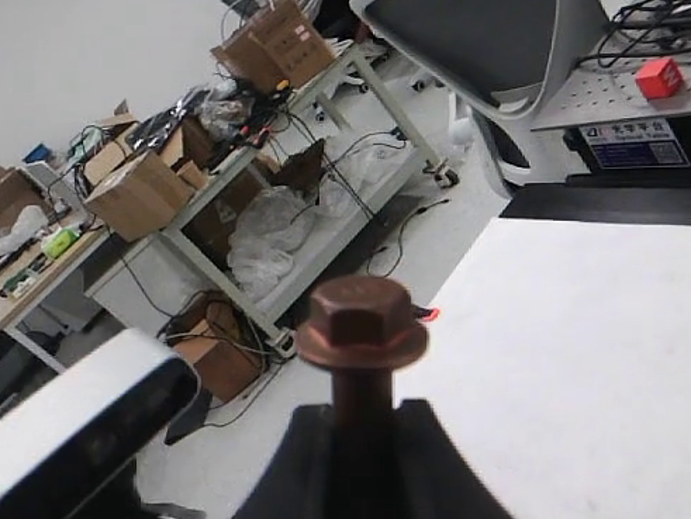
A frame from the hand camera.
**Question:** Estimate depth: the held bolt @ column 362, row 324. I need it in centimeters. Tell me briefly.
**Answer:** Depth: 10 centimeters.

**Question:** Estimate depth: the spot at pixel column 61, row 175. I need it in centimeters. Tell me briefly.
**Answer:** Depth: 334 centimeters.

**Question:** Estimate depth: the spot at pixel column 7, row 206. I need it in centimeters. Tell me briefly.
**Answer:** Depth: 361 centimeters.

